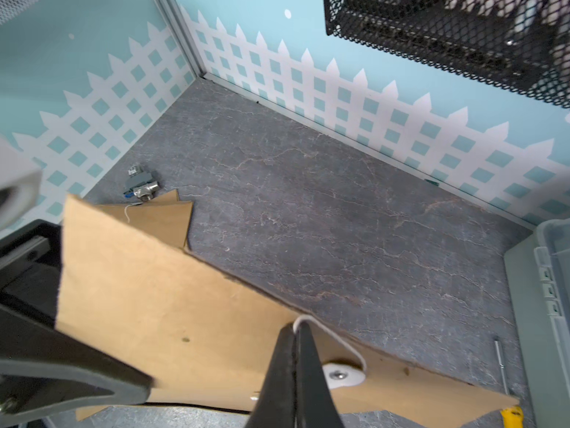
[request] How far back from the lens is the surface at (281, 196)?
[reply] 54.1 cm
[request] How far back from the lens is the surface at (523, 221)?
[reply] 45.8 cm
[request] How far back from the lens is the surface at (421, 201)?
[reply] 49.4 cm
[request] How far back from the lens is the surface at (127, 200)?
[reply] 59.0 cm
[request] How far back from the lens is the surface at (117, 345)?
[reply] 12.0 cm
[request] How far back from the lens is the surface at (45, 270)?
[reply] 13.5 cm
